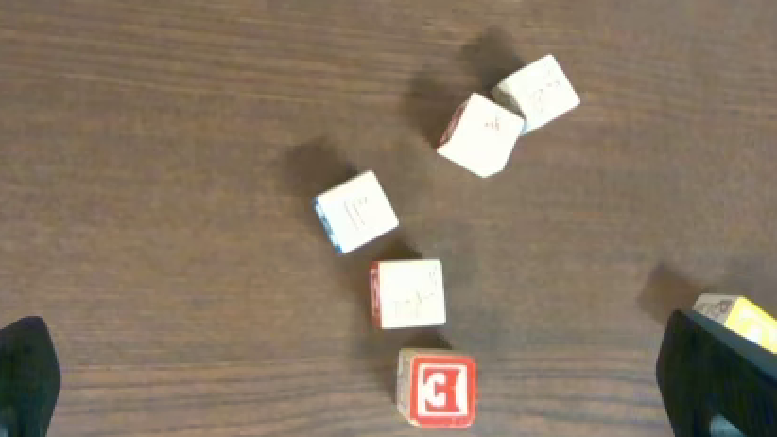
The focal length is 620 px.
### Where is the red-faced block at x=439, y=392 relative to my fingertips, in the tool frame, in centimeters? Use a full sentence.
Using the gripper's own axes, the move from the fingertips to the red-faced block at x=439, y=392 is 3.6 centimeters right, 16.1 centimeters down and 13.0 centimeters forward.

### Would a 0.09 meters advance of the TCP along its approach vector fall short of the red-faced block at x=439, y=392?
yes

